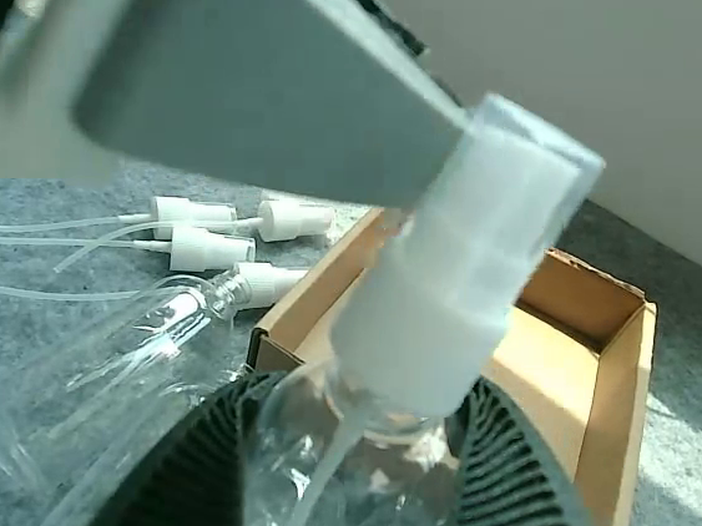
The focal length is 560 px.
depth check: the point at (635, 69) vs the point at (444, 64), which is farther
Answer: the point at (444, 64)
What's the distance from my viewpoint to the point at (672, 143)?
Answer: around 39.1 centimeters
distance the point at (444, 64) and the point at (15, 495)
Answer: around 42.0 centimeters
What depth would a depth sensor at the camera report for the point at (696, 122)?
Answer: around 37.7 centimeters
Tell me the distance between the camera and the point at (15, 495).
Answer: around 19.7 centimeters
Depth reading at the point at (402, 453)?
Answer: around 10.3 centimeters
